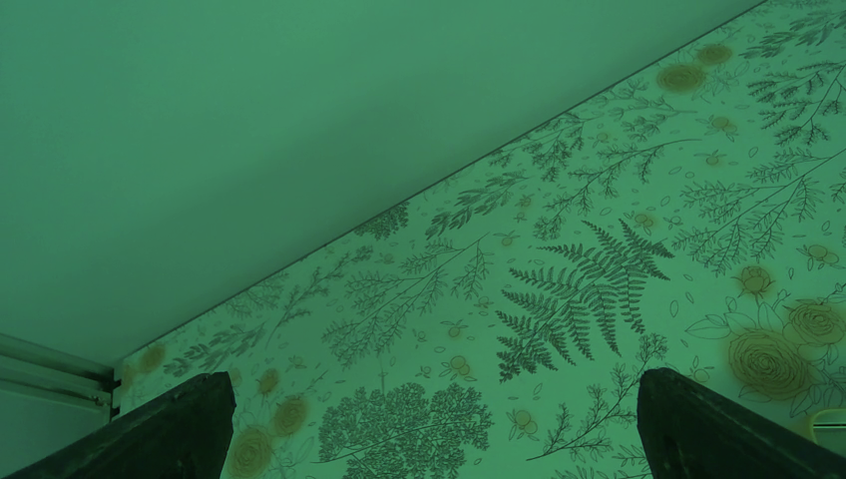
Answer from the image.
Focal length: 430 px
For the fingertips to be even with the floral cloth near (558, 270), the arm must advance 22 cm.
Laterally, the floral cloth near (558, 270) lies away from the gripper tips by 10 cm to the right.
